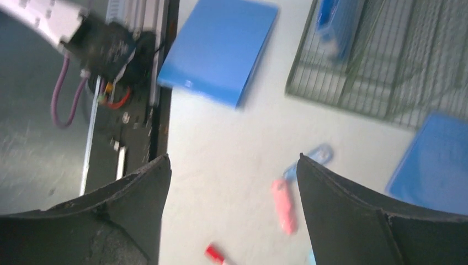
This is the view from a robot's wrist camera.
Suppose the blue folder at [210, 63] stays put and the gripper edges left from the camera's view. Does the gap between them shrink?
Yes.
If I widen the canvas only on the side opposite where the blue folder lies relative to the gripper, do I extend the left or right edge?
Right.
